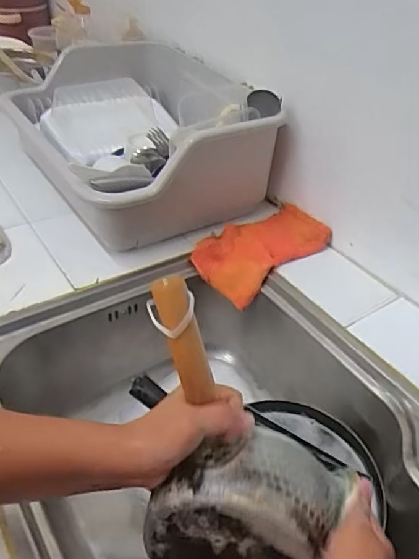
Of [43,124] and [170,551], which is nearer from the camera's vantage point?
[170,551]

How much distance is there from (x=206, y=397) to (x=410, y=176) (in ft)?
1.533

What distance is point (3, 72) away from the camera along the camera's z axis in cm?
112.3

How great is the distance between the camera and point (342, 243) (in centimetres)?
79.2

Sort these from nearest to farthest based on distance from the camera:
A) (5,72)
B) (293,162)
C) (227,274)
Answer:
1. (227,274)
2. (293,162)
3. (5,72)

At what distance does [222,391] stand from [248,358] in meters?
0.457

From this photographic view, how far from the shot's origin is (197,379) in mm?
385

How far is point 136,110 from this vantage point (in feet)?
3.066

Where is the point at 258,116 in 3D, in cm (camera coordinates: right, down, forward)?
(7.6, -25.4, 74.7)

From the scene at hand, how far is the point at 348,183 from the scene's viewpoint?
778mm

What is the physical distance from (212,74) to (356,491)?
762 millimetres

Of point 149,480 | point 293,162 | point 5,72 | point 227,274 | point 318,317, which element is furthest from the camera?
point 5,72

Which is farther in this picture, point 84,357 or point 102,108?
point 102,108

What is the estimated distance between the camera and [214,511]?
374 mm

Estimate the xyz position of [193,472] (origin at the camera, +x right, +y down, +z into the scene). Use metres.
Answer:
(-0.011, 0.147, 0.390)

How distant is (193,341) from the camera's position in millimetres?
376

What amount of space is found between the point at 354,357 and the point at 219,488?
32.6 cm

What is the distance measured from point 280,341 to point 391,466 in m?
0.295

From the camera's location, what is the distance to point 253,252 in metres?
0.786

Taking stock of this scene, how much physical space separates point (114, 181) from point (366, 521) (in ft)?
1.724

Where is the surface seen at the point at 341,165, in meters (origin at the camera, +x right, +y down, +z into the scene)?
(0.218, -0.189, 0.784)

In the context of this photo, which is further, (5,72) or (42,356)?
(5,72)

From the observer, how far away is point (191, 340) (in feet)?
1.231
